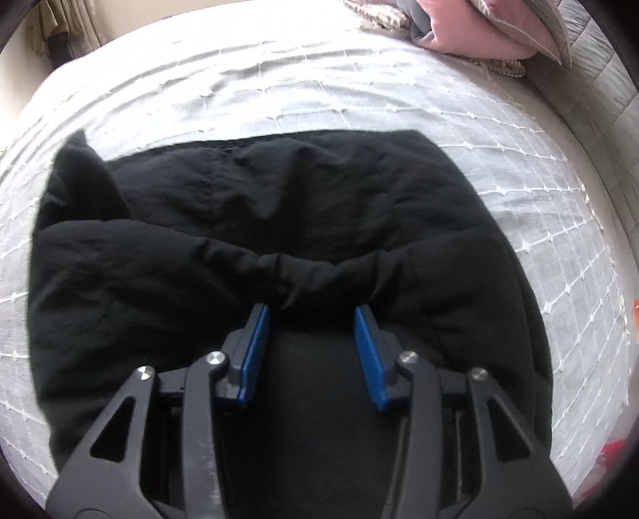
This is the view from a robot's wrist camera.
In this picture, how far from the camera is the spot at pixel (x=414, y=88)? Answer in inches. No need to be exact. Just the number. 11
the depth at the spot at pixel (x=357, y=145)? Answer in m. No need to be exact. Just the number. 0.16
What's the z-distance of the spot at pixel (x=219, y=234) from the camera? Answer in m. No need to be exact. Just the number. 0.13
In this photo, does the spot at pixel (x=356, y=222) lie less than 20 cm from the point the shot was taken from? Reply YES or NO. YES
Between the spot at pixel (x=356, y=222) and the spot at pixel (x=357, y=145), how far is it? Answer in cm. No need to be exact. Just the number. 6
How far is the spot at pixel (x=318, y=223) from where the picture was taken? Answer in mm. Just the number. 138
